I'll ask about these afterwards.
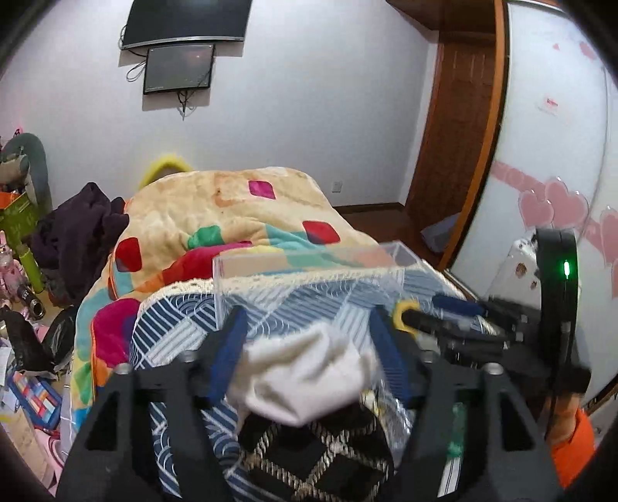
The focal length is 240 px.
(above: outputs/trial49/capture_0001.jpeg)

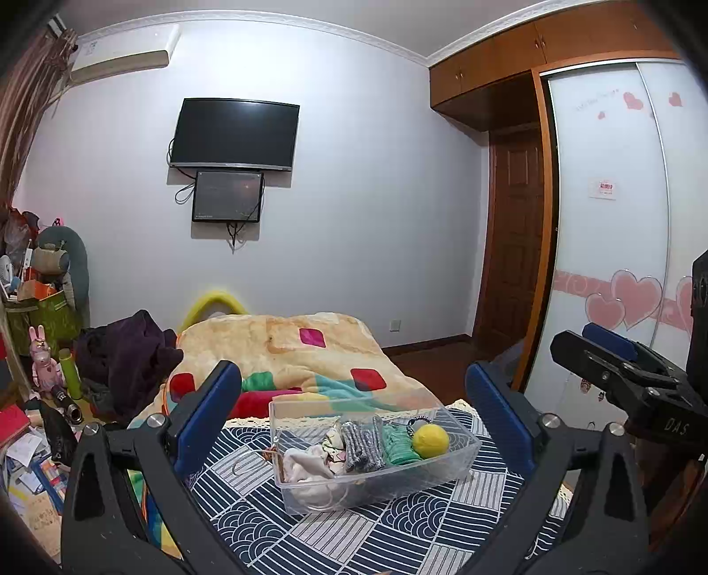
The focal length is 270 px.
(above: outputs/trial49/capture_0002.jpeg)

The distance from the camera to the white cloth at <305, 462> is 26 cm.
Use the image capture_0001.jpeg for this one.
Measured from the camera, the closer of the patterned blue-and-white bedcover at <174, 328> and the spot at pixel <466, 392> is the spot at pixel <466, 392>.
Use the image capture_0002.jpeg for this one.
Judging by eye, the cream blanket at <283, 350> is 79 cm from the camera.
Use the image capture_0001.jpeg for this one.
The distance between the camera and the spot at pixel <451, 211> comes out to 179 cm.
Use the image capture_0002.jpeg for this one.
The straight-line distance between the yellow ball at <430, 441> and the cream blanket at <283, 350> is 58 cm.
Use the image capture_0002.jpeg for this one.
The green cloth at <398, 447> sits 30 cm from the camera.
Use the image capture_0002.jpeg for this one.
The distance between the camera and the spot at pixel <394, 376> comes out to 76 cm.
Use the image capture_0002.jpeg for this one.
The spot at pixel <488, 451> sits 34 cm from the camera.
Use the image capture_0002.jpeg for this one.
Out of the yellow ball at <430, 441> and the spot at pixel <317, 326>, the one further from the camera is the spot at pixel <317, 326>.
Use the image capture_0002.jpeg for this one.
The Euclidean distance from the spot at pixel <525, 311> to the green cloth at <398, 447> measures 197 cm.
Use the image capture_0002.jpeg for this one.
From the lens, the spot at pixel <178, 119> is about 109 cm away.
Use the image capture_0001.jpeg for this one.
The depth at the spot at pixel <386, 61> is 140 cm.
